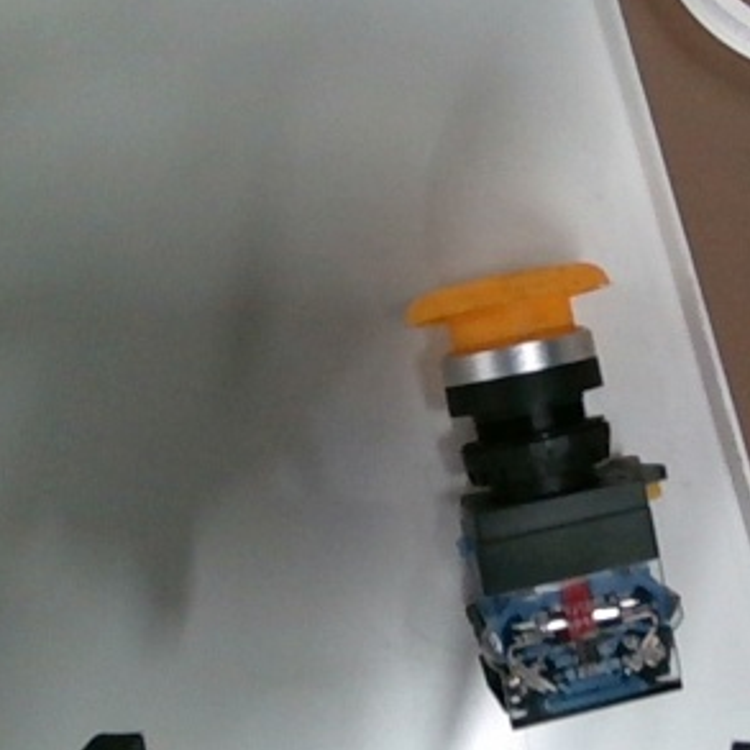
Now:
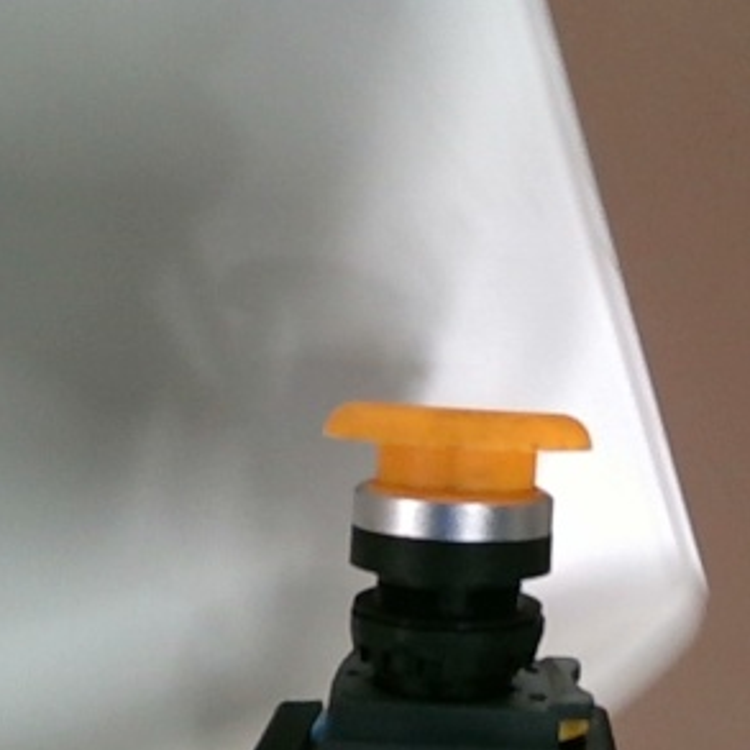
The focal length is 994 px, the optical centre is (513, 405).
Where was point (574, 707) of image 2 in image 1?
on the gripper
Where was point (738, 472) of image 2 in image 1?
out of view
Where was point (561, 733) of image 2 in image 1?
on the gripper
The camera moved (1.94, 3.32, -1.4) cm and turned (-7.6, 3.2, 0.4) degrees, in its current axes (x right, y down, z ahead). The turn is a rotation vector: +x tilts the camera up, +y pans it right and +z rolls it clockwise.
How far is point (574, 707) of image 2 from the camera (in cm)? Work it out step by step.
In image 1: it moves with the camera, so can't triangulate
Estimated depth: about 14.4 cm
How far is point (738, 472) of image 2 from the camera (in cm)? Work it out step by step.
In image 1: out of view, so can't triangulate
Estimated depth: about 45.5 cm
